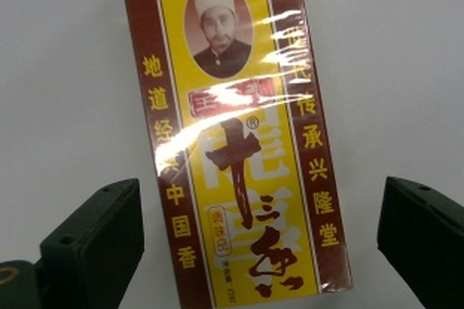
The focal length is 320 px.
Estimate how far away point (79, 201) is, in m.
0.135
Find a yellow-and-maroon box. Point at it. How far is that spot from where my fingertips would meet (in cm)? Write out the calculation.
Where the fingertips would meet: at (255, 199), depth ≈ 11.4 cm
Yellow-and-maroon box: at (231, 86), depth ≈ 10.6 cm
Forward = object depth − fingertip depth = 10.6 − 11.4 = -0.8 cm
Right of the fingertips ≈ -0.9 cm
Down from the fingertips ≈ -3.8 cm
Straight-line distance = √(forward² + right² + down²) = √((-0.8)² + (-0.9)² + (-3.8)²) = 4.0 cm
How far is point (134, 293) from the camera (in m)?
0.135
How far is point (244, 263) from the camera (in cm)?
10.8
